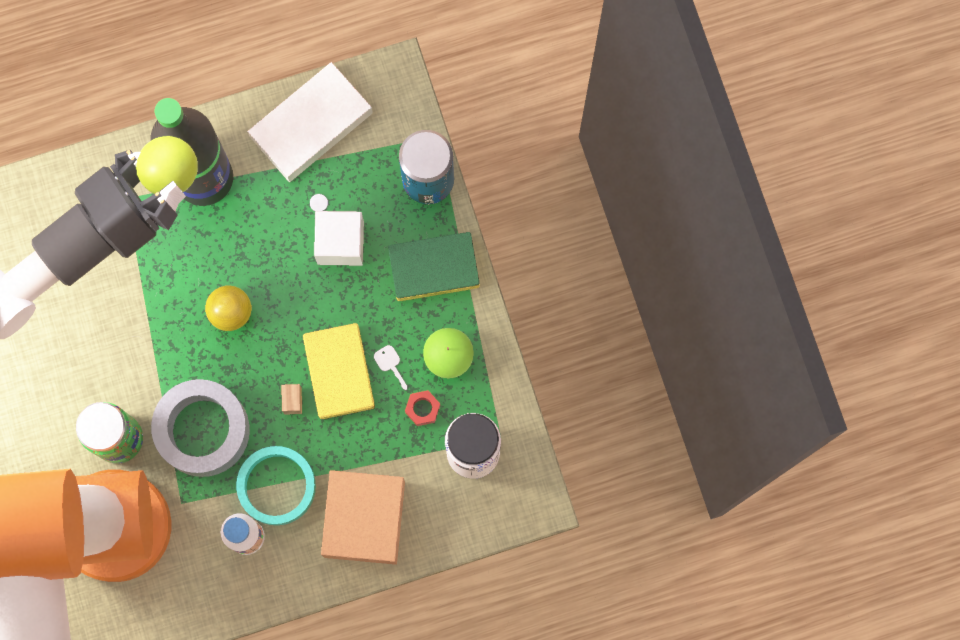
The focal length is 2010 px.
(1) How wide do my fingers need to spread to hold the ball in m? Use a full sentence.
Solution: The ball has a width of 0.06 metres.
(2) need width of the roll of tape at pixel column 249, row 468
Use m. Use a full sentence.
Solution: The roll of tape at pixel column 249, row 468 has a width of 0.10 metres.
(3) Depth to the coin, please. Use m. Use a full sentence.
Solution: The distance from the camera to the coin is 2.55 metres.
